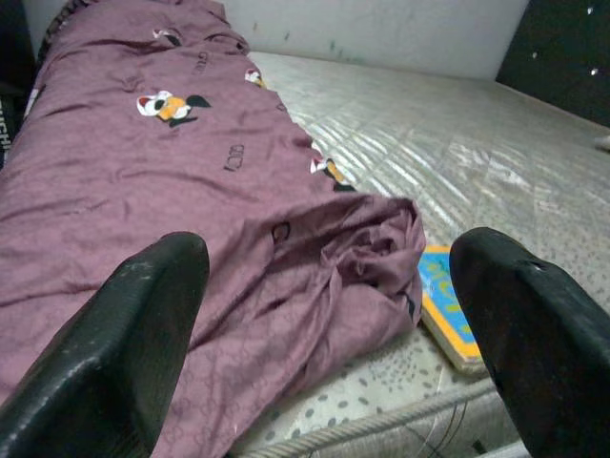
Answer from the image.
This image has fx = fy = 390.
Question: Tell me the distance from the viewpoint to the spot at (327, 88).
Answer: 43.2 inches

Question: Tell me the distance from the viewpoint to the spot at (324, 358).
Answer: 11.5 inches

Question: Tell me the distance from the viewpoint to the spot at (15, 188).
Answer: 17.5 inches

Question: Tell me the distance from the viewpoint to the spot at (296, 297).
Answer: 12.0 inches

Question: Tell me the distance from the viewpoint to the spot at (61, 118).
Answer: 23.5 inches

